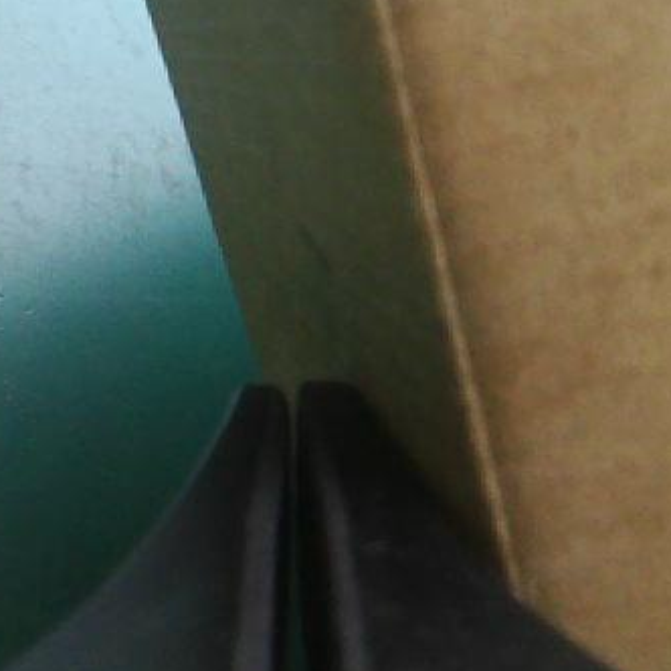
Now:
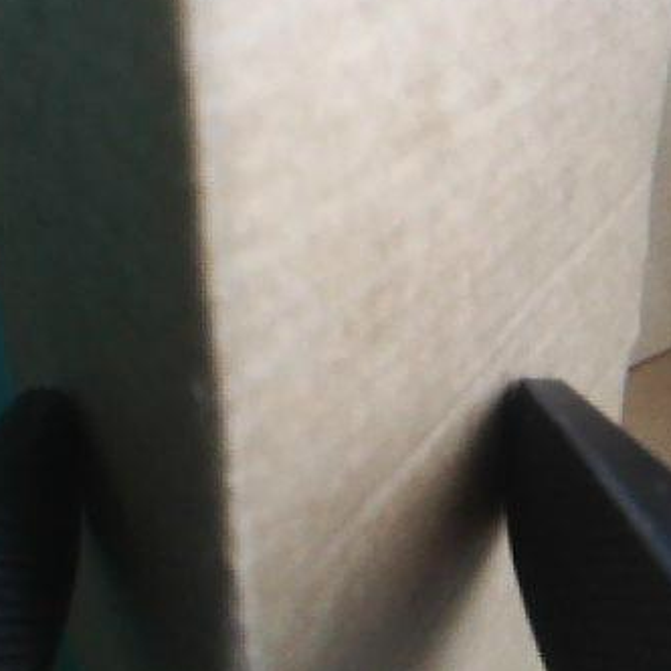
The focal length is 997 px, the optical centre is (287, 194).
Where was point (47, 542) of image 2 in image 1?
on the gripper
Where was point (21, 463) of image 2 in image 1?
on the gripper
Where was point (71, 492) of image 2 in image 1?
on the gripper
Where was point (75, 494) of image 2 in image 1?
on the gripper
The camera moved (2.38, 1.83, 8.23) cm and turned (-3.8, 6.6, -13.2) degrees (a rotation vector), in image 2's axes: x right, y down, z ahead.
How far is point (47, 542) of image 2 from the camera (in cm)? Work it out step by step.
In image 1: it moves with the camera, so can't triangulate
Estimated depth ≈ 10.4 cm
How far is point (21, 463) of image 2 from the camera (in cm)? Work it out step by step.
In image 1: it moves with the camera, so can't triangulate
Estimated depth ≈ 9.7 cm
